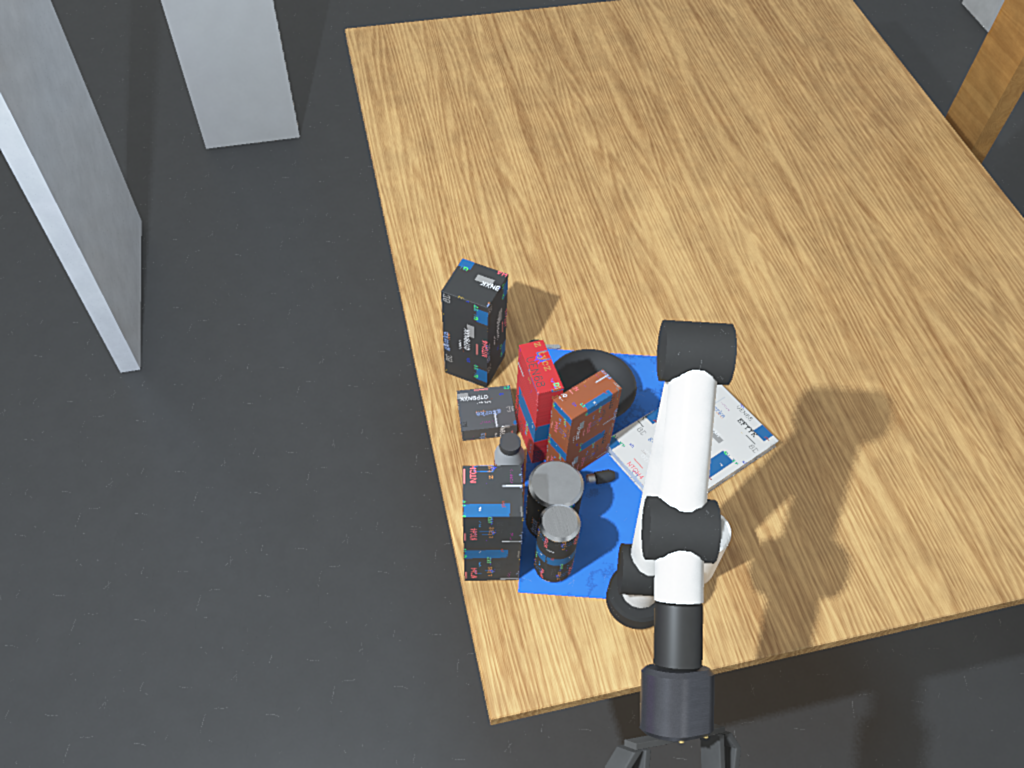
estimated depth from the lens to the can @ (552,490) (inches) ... 47.3
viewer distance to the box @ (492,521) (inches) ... 43.3
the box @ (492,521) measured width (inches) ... 2.8
